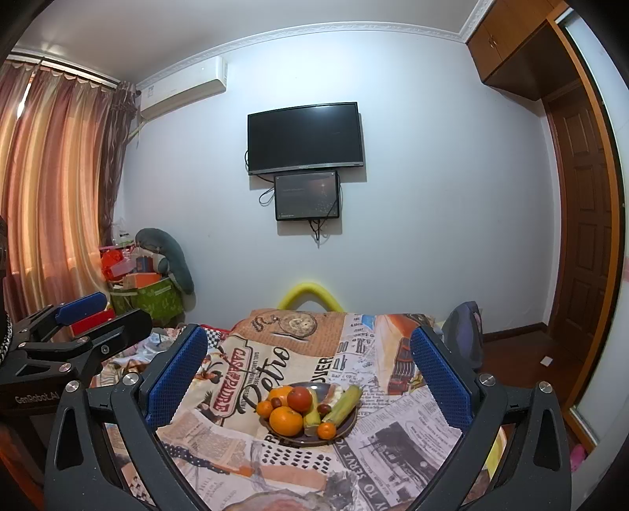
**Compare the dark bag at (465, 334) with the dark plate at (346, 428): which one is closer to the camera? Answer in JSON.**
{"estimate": "dark plate"}

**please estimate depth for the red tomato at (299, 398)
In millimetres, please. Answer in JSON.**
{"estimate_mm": 398}

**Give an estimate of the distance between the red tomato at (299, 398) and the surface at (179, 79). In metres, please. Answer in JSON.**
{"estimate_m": 2.167}

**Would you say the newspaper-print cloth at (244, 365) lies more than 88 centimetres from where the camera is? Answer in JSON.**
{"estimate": false}

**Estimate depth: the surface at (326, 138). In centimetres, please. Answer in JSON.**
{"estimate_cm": 135.2}

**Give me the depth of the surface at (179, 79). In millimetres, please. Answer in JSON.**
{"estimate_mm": 1327}

